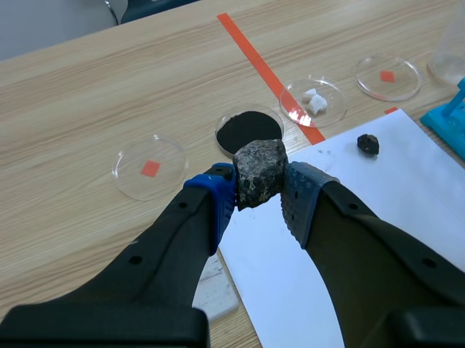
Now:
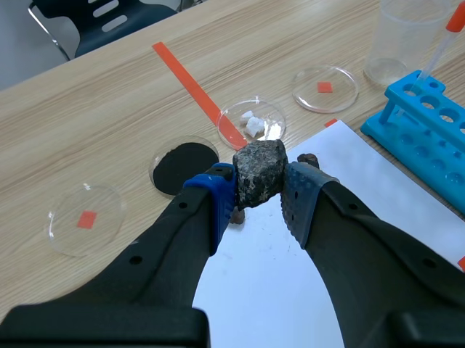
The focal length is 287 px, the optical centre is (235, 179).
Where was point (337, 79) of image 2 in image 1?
[400, 70]
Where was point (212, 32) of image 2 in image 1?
[277, 9]
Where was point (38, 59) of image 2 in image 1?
[89, 18]
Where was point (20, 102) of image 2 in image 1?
[88, 53]
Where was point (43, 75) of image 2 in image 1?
[109, 30]
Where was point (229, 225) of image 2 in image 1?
hidden
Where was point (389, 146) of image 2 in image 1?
[450, 139]
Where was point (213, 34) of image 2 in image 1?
[278, 12]
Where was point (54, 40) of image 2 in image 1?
[107, 2]
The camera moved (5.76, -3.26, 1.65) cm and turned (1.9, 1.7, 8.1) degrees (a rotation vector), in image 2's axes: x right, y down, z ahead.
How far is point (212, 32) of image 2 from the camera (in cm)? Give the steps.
Match in image 1: (277, 9)
Lens distortion: small
Without the rotation = (277, 9) rotated by (-1.9, -1.7, -8.1) degrees = (245, 19)
Shift in x = 245 − 212 = 33 px
Pixels from centre = 245 − 235 = 10 px
Depth = (focal length × move right − pixels from centre × move ahead) / shift = (287 × 5.76 − 10 × 1.65) / 33 = (1653.12 − 16.5) / 33 = 1636.62 / 33 = 49.6 cm
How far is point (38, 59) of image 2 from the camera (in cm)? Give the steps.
Match in image 1: (89, 18)
Lens distortion: small
Without the rotation = (89, 18) rotated by (-1.9, -1.7, -8.1) degrees = (60, 50)
Shift in x = 60 − 38 = 22 px
Pixels from centre = 60 − 235 = -175 px
Depth = (focal length × move right − pixels from centre × move ahead) / shift = (287 × 5.76 − (-175) × 1.65) / 22 = (1653.12 − (-288.75)) / 22 = 1941.87 / 22 = 88.3 cm
